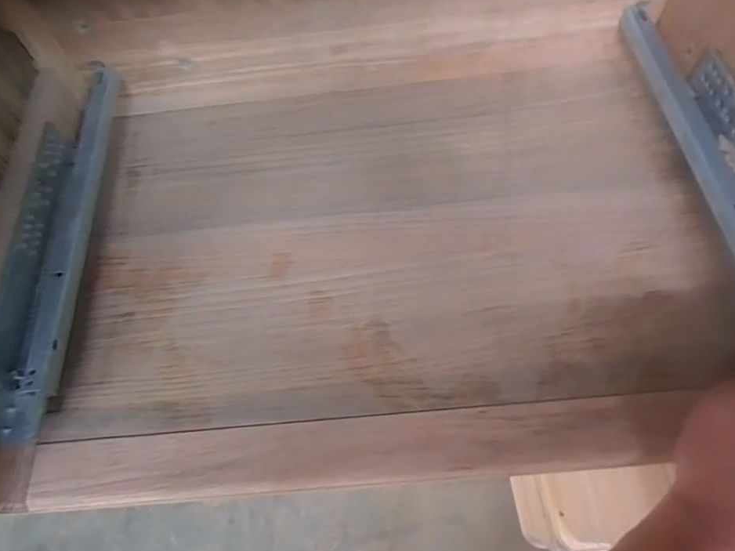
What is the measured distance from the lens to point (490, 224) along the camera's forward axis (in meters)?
0.430

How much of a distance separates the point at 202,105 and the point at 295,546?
1.128m

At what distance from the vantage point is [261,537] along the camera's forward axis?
1.230 meters

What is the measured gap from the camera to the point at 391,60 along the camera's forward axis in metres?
0.507

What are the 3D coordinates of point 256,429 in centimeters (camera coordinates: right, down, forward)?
(-7.9, 10.9, 34.9)

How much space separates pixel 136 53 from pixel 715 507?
0.596 m

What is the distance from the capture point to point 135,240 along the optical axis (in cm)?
43.6

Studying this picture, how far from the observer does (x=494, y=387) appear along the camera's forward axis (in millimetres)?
359

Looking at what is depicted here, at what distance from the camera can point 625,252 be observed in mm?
410

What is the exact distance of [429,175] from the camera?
455mm

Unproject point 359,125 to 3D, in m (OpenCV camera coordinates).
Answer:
(-0.008, -0.149, 0.491)

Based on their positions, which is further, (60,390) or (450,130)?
(450,130)

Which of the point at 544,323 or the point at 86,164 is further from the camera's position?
the point at 86,164

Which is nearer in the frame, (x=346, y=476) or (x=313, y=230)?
(x=346, y=476)

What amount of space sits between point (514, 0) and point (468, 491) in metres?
1.131

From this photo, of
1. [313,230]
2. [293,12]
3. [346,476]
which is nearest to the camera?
[346,476]

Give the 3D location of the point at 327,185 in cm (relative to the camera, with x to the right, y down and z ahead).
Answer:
(-3.6, -8.2, 44.8)

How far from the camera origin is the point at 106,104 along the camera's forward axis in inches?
19.48

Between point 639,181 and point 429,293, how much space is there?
215 mm

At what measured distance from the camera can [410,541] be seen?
1222 mm

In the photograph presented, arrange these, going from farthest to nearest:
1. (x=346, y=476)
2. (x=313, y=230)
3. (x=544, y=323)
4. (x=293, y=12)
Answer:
1. (x=293, y=12)
2. (x=313, y=230)
3. (x=544, y=323)
4. (x=346, y=476)

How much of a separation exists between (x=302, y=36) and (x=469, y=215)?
9.64 inches

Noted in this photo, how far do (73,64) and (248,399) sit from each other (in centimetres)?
38.2
